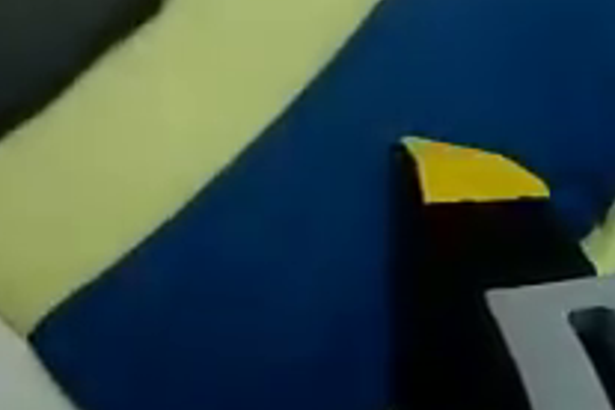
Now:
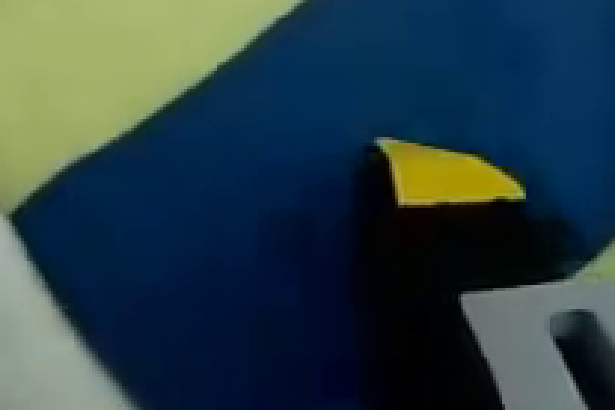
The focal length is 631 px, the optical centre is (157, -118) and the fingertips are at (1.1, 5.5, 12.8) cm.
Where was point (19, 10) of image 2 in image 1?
[20, 176]
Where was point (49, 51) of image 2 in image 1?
[46, 209]
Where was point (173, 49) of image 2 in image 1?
[152, 190]
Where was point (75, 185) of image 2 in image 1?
[82, 307]
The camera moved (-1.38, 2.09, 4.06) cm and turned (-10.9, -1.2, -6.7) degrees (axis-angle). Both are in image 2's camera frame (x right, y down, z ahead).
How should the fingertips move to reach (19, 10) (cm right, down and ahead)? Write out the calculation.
Match in image 1: (20, 176)
Lens distortion: too large to triangulate
Estimated depth ≈ 17.2 cm
Right of the camera ≈ -3.9 cm
Down from the camera ≈ 3.6 cm
Offset = (right, down, depth) - fingertips = (-3.9, 3.6, 17.2) - (1.1, 5.5, 12.8) = (-5.0, -1.9, 4.4) cm
Between the fingers? no
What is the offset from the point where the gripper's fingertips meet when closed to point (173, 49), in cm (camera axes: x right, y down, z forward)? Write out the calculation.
Match in image 1: (152, 190)
Lens distortion: too large to triangulate
Estimated depth ≈ 15.6 cm
Right of the camera = (x - centre x) × depth / focal length = (173 - 157) × 15.6 / 631 = 0.4 cm
Down from the camera = (y - centre y) × depth / focal length = (49 - (-118)) × 15.6 / 631 = 4.1 cm
Offset = (right, down, depth) - fingertips = (0.4, 4.1, 15.6) - (1.1, 5.5, 12.8) = (-0.7, -1.4, 2.8) cm
Between the fingers? no
